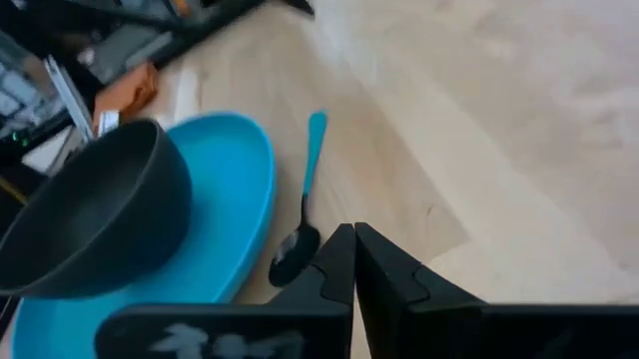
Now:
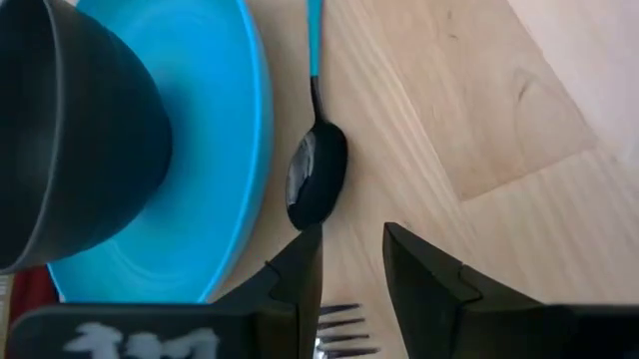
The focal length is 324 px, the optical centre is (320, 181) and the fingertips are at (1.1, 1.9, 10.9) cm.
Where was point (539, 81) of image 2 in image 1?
[438, 206]
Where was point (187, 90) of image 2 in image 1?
[213, 193]
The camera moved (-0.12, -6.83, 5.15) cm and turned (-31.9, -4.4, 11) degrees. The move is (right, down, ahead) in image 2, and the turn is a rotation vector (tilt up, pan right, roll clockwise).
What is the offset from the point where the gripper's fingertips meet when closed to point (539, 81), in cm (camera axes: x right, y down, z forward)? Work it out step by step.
Match in image 1: (438, 206)
Lens distortion: small
Corrected for the turn = (438, 206) rotated by (31.9, 4.4, -11) degrees = (471, -22)
Parallax in y = -22 - 81 = -103 px
Pixels from centre = -22 - 181 = -203 px
Depth = (focal length * move down - pixels from centre * move ahead) / parallax = (324 * (-6.83) - (-203) * 5.15) / (-103) = (-2212.92 - (-1045.45)) / (-103) = -1167.47 / (-103) = 11.3 cm
Right of the camera = (x - centre x) * depth / focal length = (539 - 320) * 11.3 / 324 = 7.6 cm
Down from the camera = (y - centre y) * depth / focal length = (81 - 181) * 11.3 / 324 = -3.5 cm
Offset = (right, down, depth) - fingertips = (7.6, -3.5, 11.3) - (1.1, 1.9, 10.9) = (6.5, -5.4, 0.4) cm
Between the fingers? no
